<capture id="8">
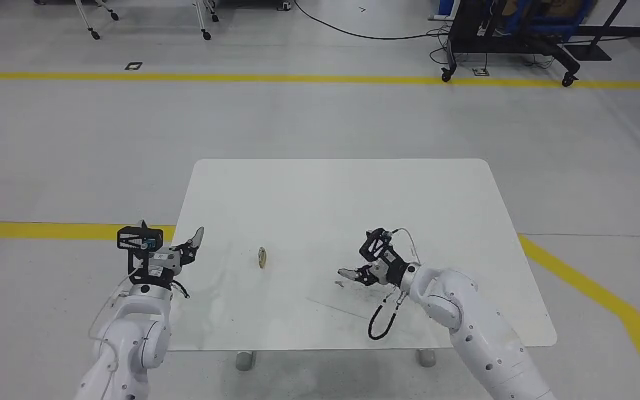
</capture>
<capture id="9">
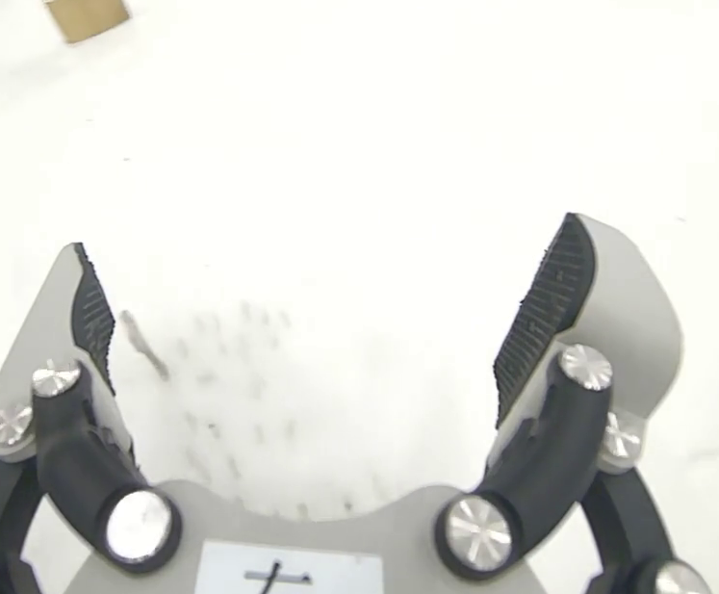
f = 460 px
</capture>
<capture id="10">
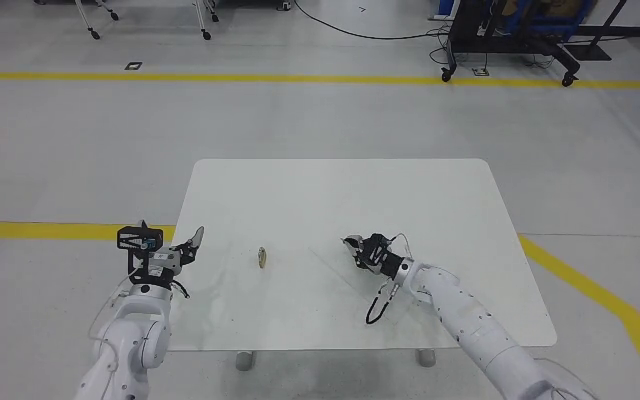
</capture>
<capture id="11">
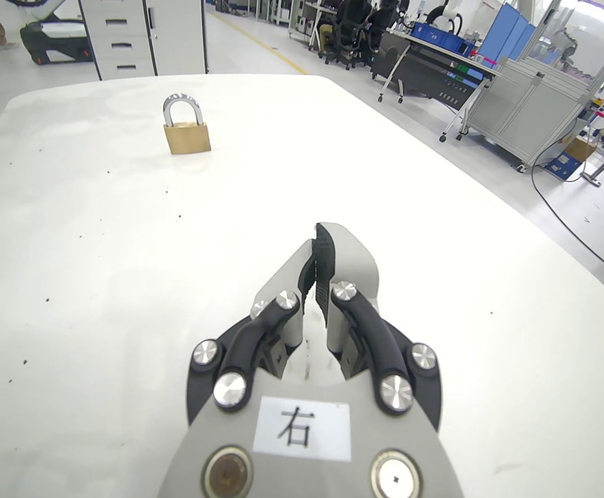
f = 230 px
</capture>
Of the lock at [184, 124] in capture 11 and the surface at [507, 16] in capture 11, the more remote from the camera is the surface at [507, 16] in capture 11.
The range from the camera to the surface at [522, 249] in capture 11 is 10 in.
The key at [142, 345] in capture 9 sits 8 in from the camera.
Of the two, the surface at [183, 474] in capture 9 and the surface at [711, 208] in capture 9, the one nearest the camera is the surface at [183, 474] in capture 9.
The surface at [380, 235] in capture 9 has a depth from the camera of 9 in.
